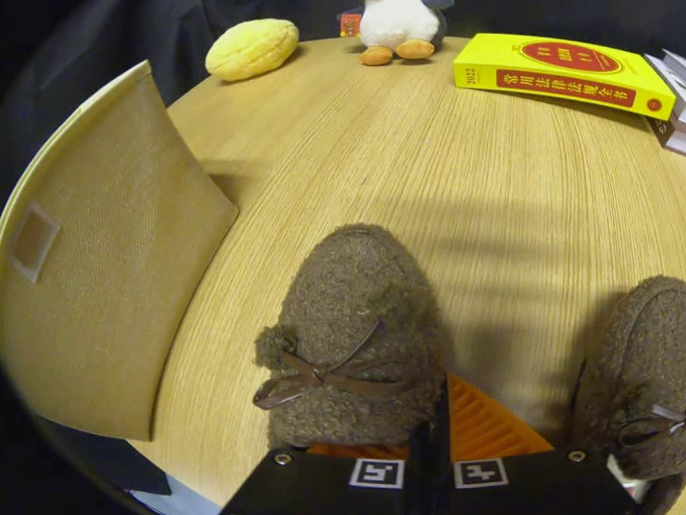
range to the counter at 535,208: 0.206 m
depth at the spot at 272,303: 0.228 m
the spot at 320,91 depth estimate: 0.381 m
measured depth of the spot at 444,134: 0.275 m
